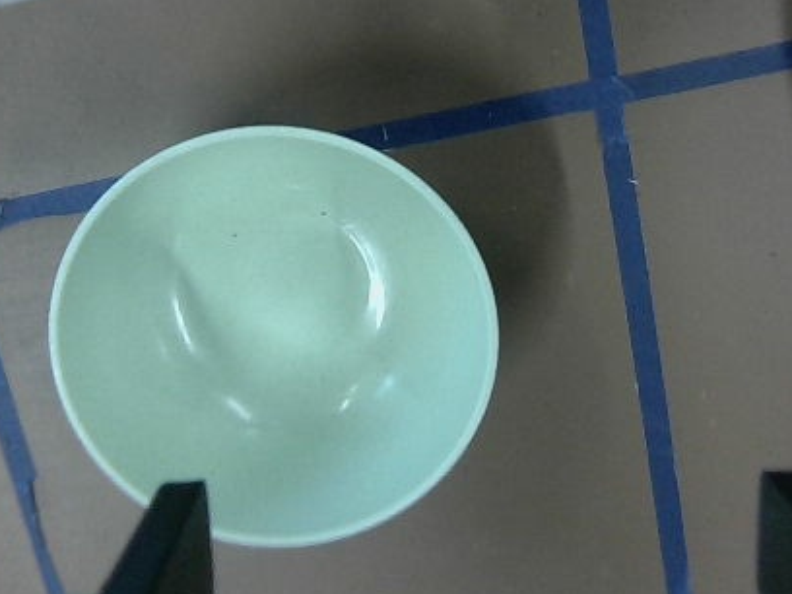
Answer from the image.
Is the green bowl's width under 90 mm?
1: No
2: Yes

1

